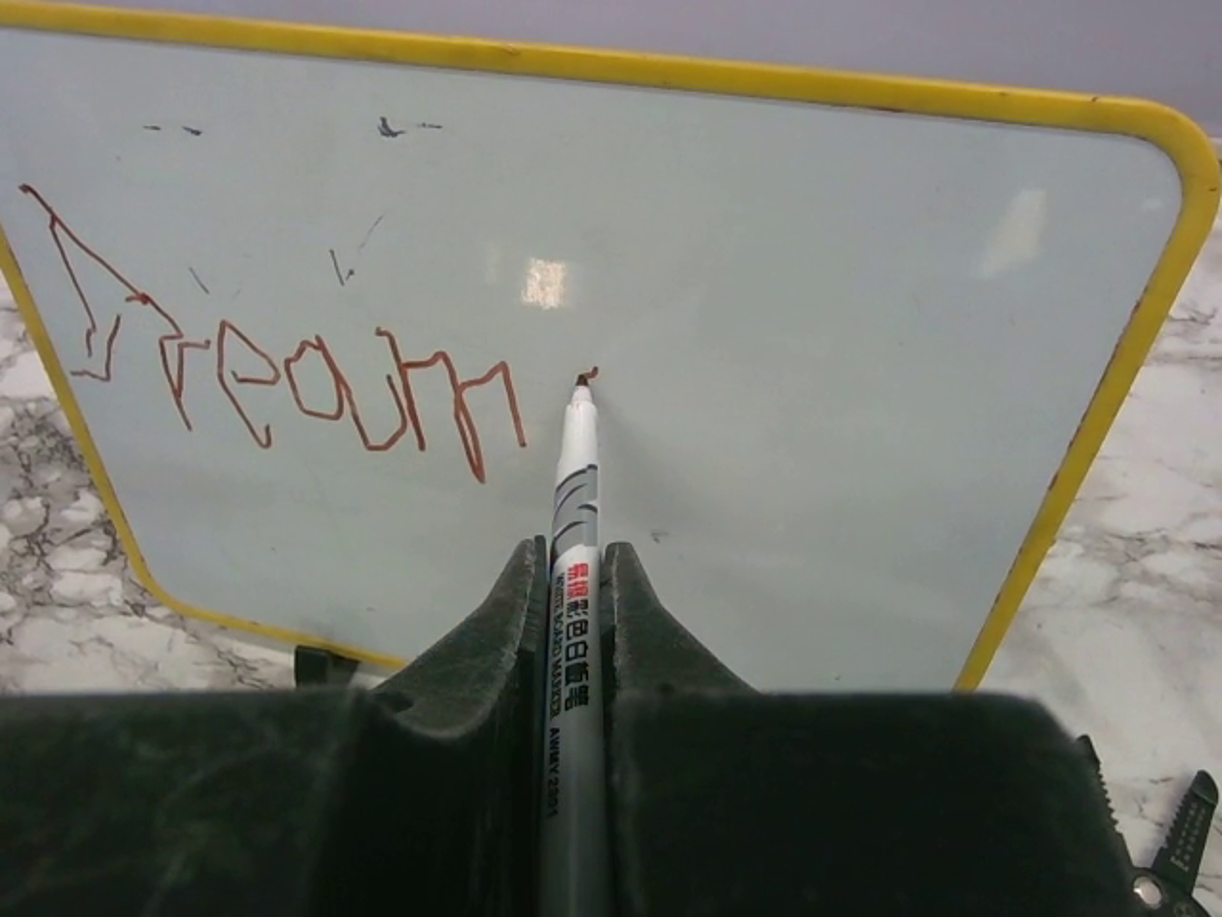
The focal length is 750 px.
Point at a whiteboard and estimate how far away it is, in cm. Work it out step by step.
Position in the image: (319, 281)
Endpoints: (28, 317), (1114, 409)
Span in pixels = √((1114 - 28)² + (409 - 317)²) = 1090 px
Actual span ≈ 29.4 cm
Depth = focal length × actual span / span in pixels = 750 × 29.4 / 1090 = 20.2 cm
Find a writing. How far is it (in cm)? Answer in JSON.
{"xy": [243, 367], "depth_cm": 21.5}
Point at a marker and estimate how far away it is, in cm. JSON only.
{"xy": [575, 860], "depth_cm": 8.0}
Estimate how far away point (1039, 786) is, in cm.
3.3
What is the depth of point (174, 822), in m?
0.032
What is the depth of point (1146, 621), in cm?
29.3
